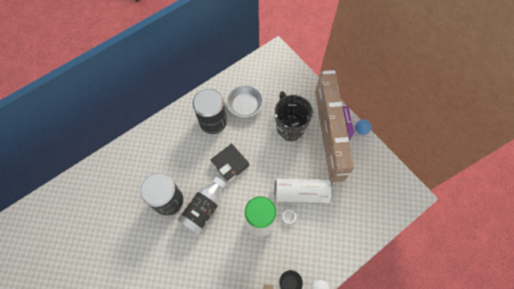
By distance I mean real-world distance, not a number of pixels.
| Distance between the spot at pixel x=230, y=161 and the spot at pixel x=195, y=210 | 0.150 metres |
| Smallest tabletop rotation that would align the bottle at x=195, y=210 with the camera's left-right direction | 57° |
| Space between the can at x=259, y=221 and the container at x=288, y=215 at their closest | 0.020 metres |
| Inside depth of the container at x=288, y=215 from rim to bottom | 0.012 metres |
